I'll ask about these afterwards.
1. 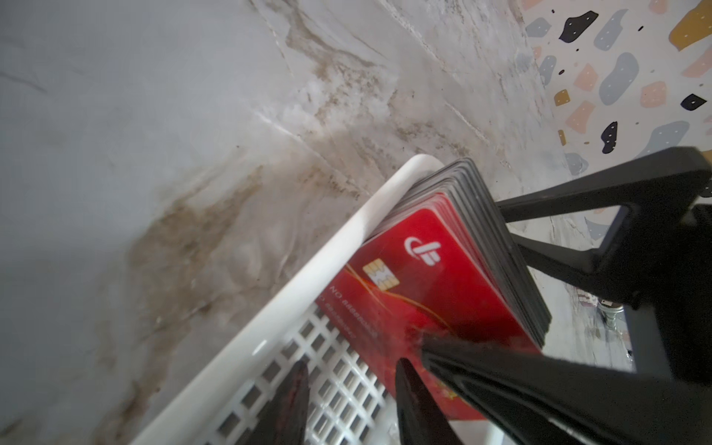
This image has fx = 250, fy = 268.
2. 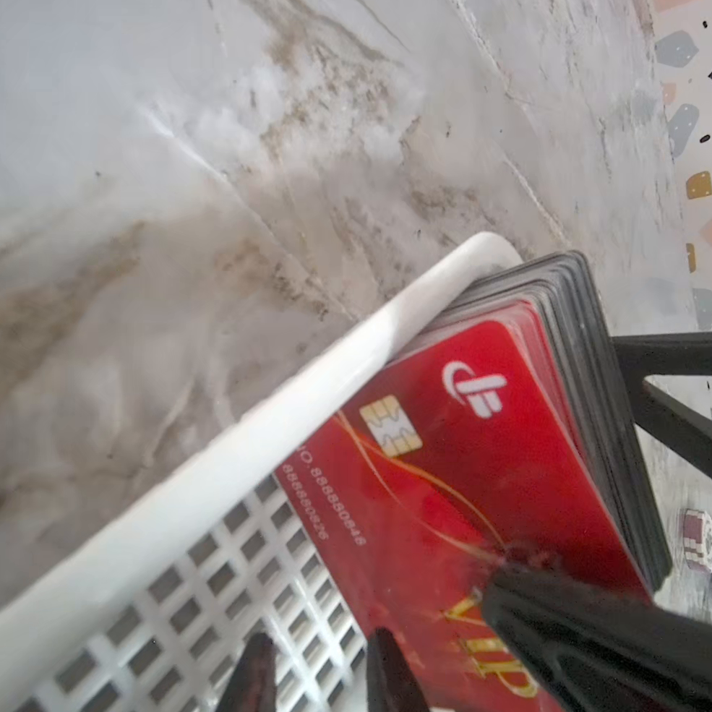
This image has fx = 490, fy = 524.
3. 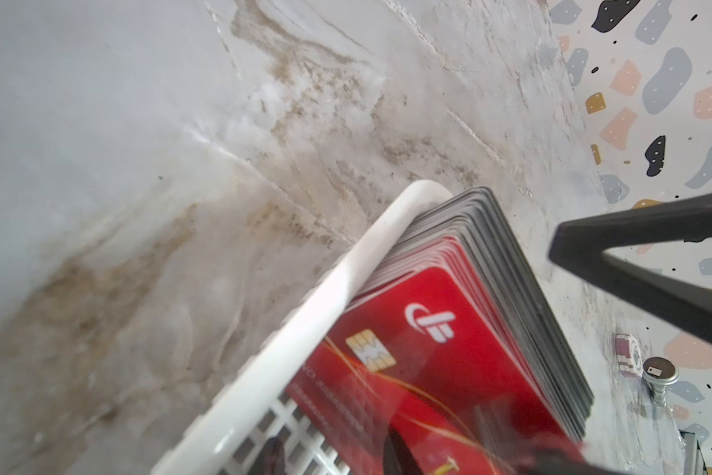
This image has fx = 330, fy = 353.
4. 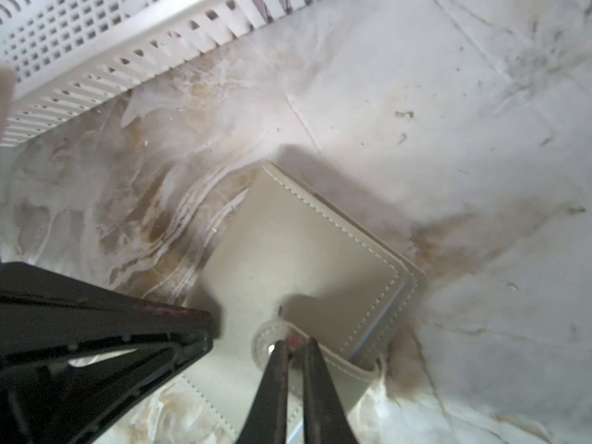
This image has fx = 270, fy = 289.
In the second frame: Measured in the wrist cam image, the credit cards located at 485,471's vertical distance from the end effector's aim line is 3.3 cm up.
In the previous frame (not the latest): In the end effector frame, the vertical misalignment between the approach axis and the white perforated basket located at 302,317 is 4.8 cm up.
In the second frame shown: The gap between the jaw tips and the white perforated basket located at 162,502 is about 5.7 cm.
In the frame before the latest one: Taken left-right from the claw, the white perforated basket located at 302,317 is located 0.7 cm to the left.
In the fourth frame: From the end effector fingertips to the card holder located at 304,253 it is 3.4 cm.
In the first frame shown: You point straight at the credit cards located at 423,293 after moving 2.3 cm to the right and 3.4 cm up.
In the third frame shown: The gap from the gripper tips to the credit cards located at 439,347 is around 4.3 cm.
